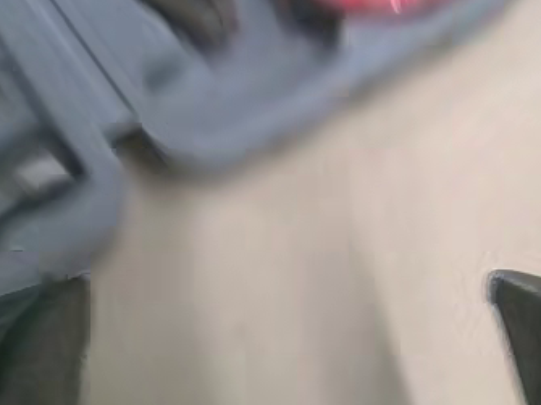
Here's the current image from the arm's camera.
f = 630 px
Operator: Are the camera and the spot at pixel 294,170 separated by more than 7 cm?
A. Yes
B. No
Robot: A
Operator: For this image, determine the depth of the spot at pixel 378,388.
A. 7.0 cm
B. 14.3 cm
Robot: B
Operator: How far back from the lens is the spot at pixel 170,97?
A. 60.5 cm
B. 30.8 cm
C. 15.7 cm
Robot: C
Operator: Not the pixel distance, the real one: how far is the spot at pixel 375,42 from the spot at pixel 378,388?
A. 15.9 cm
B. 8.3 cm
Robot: B
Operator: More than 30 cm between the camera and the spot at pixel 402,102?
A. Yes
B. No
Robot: B
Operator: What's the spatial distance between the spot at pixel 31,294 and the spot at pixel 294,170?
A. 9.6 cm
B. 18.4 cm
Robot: A
